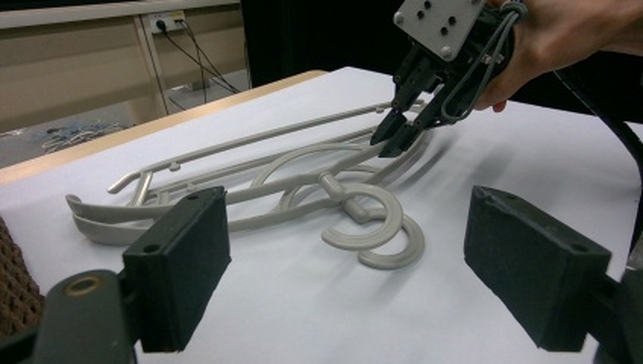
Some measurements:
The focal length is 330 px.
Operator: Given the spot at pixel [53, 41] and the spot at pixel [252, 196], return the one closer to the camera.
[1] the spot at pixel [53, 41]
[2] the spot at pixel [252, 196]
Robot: [2]
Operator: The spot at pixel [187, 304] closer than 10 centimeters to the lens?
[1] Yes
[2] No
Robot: [1]
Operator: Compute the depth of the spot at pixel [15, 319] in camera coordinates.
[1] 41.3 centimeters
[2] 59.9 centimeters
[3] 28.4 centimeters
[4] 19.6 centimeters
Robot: [4]
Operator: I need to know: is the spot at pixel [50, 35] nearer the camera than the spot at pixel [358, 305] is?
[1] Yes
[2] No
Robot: [2]
